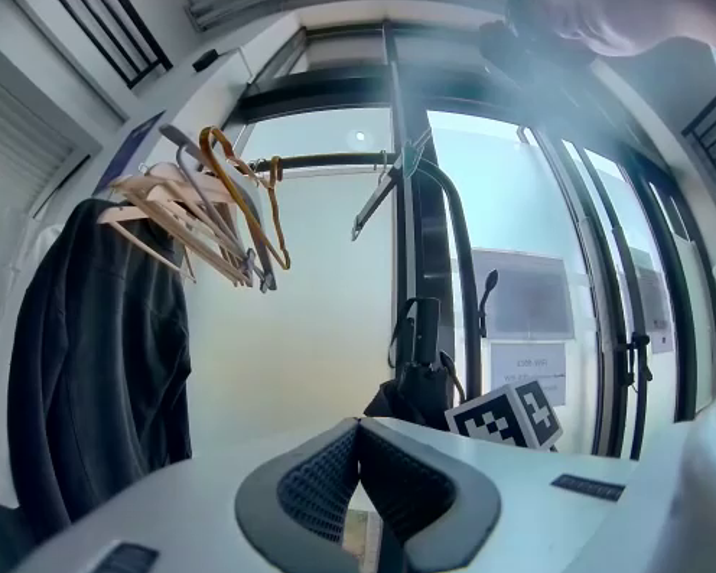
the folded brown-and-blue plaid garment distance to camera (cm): no folded brown-and-blue plaid garment in this image
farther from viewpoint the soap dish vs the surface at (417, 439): soap dish not found
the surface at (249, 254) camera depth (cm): 39.4
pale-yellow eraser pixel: no pale-yellow eraser in view
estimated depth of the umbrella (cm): 25.8
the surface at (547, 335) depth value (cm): 56.3
